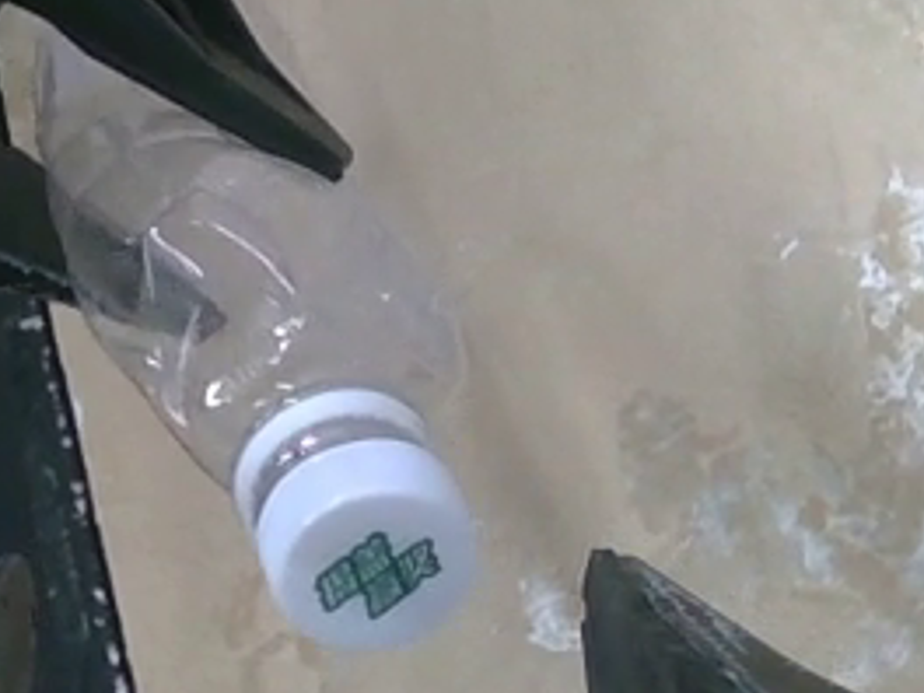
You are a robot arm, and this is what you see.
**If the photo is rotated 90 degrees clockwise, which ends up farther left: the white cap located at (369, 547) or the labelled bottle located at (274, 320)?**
the white cap

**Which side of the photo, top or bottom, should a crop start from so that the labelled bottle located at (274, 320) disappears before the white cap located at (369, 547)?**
top

